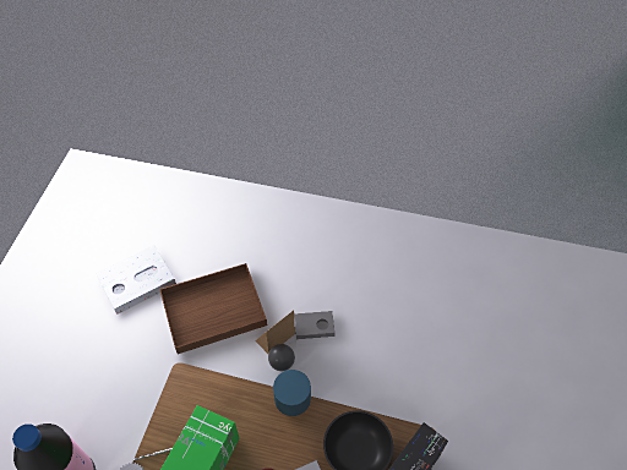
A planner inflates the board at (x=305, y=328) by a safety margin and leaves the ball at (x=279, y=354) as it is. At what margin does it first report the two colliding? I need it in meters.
0.027 meters
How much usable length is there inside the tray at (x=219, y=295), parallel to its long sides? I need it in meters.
0.150 meters
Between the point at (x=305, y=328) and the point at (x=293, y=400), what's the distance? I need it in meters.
0.142 meters
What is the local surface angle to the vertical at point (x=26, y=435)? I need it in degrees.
90 degrees
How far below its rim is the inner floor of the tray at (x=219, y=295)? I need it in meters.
0.021 meters
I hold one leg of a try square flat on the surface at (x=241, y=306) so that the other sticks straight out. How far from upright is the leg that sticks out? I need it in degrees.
0 degrees
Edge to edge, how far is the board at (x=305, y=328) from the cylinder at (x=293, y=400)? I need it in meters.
0.073 meters
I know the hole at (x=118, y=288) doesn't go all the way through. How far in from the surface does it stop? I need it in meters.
0.009 meters
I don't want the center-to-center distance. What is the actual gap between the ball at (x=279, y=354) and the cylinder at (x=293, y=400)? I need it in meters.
0.013 meters
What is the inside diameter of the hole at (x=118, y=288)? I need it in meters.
0.022 meters
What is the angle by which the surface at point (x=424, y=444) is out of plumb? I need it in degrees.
90 degrees
